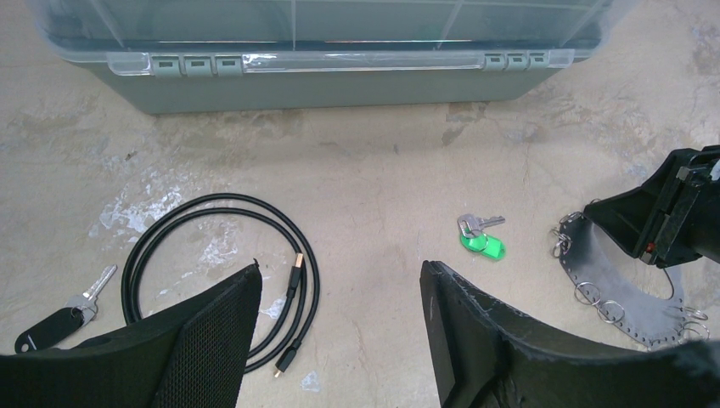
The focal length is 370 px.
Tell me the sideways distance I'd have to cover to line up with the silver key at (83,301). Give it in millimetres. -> Close to 223 millimetres to the left.
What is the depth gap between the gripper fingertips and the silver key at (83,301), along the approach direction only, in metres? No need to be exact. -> About 0.06 metres along the axis.
